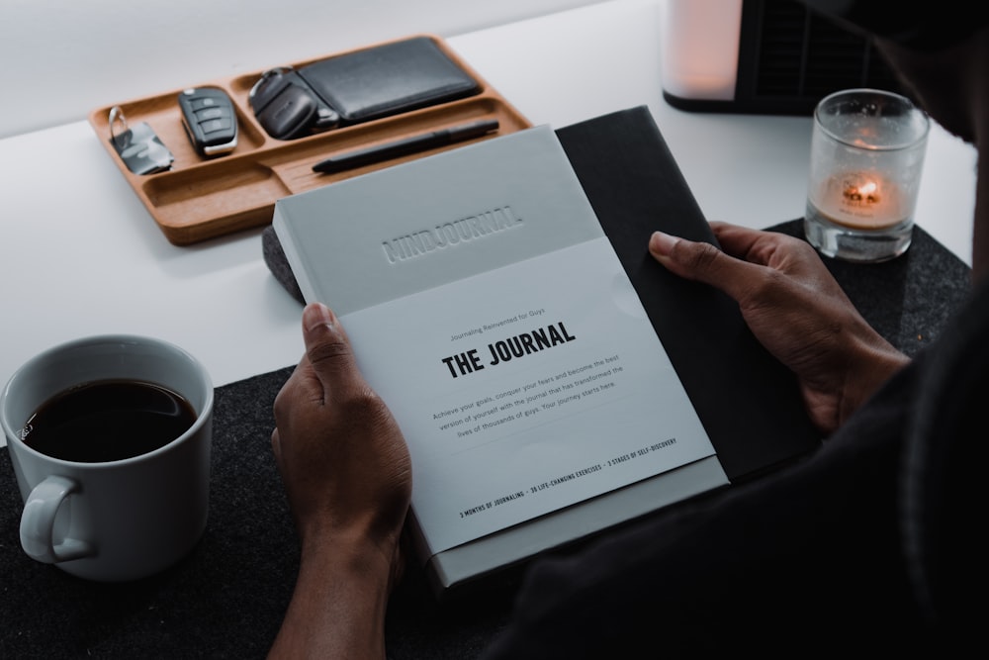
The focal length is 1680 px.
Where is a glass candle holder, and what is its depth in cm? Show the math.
Location: (863, 174)
Endpoints: (854, 259), (875, 89)
Span in the image = √((875 - 854)² + (259 - 89)²) = 171 px
Actual span ≈ 10.5 cm
Depth = focal length · actual span / span in the image = 1680 · 10.5 / 171 = 103.2 cm
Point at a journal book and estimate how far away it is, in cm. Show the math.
Location: (541, 337)
Endpoints: (347, 179), (727, 484)
Span in the image = √((727 - 347)² + (484 - 179)²) = 487 px
Actual span ≈ 25.1 cm
Depth = focal length · actual span / span in the image = 1680 · 25.1 / 487 = 86.6 cm
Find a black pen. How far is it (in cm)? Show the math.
Location: (405, 146)
Endpoints: (313, 168), (496, 123)
Span in the image = √((496 - 313)² + (168 - 123)²) = 188 px
Actual span ≈ 12.4 cm
Depth = focal length · actual span / span in the image = 1680 · 12.4 / 188 = 110.8 cm
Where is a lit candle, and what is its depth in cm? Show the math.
Location: (861, 201)
Endpoints: (816, 195), (909, 208)
Span in the image = √((909 - 816)² + (208 - 195)²) = 94 px
Actual span ≈ 5.7 cm
Depth = focal length · actual span / span in the image = 1680 · 5.7 / 94 = 101.9 cm
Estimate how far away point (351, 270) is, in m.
0.868
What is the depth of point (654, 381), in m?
0.862
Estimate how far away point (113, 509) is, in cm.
80.5
